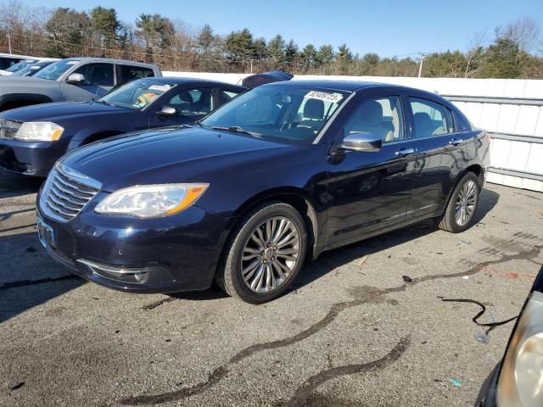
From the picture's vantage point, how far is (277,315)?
331 centimetres

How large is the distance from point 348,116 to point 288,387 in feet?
7.59

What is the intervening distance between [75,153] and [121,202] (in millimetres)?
1002

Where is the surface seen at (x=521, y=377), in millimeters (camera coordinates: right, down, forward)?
(764, 533, 1391)

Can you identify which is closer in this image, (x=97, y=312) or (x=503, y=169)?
(x=97, y=312)

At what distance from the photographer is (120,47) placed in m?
42.6

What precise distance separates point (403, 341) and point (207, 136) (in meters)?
2.22

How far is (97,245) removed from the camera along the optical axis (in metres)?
2.85

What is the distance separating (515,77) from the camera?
26.0 m

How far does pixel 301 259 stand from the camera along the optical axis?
3.60 m

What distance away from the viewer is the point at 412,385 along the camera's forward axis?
2.62 meters

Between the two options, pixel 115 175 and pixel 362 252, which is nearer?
pixel 115 175

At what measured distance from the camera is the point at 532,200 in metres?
7.73

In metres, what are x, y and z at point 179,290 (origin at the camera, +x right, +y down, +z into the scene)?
(-0.61, 0.58, 3.04)

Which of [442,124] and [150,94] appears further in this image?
[150,94]

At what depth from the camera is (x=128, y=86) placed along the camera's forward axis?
708 centimetres

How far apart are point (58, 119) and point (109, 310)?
358 cm

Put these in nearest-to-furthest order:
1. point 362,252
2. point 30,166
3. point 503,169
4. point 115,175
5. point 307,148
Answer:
point 115,175
point 307,148
point 362,252
point 30,166
point 503,169

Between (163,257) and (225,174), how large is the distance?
696 millimetres

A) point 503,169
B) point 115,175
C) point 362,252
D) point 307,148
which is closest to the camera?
point 115,175

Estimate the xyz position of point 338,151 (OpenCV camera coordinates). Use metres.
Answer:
(0.54, -0.42, 3.70)

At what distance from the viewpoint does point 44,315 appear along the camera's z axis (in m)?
3.10

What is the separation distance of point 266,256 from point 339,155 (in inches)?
40.7
